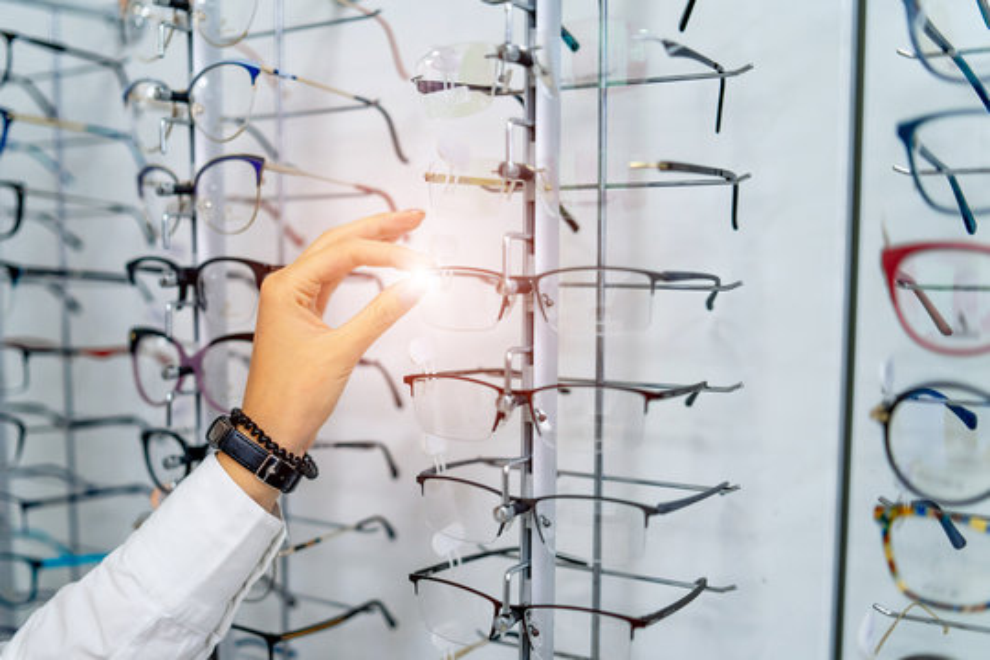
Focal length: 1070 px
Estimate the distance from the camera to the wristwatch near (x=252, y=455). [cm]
53.9
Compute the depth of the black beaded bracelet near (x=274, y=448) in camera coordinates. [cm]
54.3
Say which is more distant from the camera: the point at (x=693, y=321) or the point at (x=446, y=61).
point at (x=693, y=321)
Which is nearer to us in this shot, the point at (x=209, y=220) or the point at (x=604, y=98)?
point at (x=604, y=98)
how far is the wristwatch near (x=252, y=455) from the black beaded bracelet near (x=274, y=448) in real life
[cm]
1.1
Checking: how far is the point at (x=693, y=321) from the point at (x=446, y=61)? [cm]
24.4
